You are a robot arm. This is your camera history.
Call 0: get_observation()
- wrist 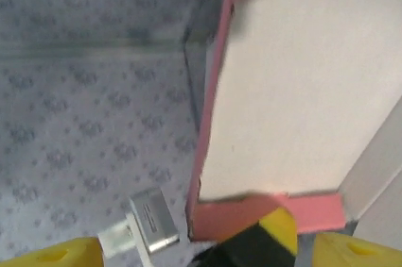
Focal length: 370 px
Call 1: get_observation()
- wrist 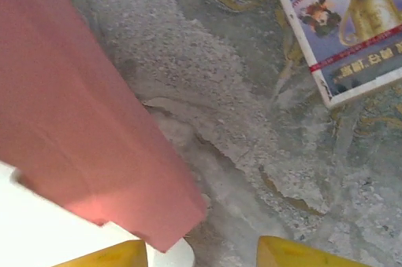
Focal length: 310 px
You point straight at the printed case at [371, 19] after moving 3 inches right and 2 inches up.
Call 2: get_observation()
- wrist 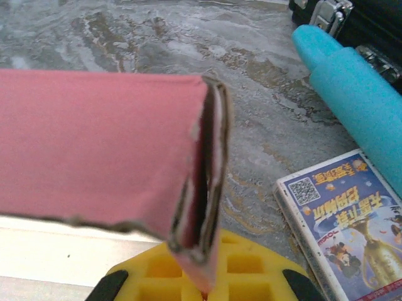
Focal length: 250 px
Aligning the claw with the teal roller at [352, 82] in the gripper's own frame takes 3 inches right and 2 inches up.
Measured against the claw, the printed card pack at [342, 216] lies right.
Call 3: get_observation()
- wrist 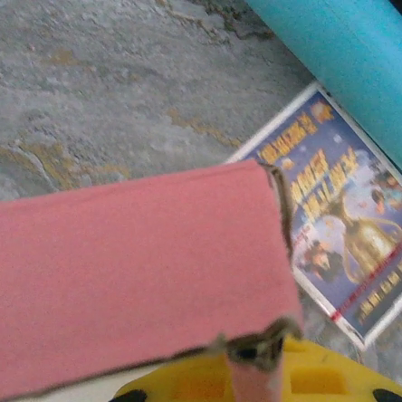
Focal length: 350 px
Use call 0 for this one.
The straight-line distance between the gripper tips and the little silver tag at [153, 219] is 7 inches.
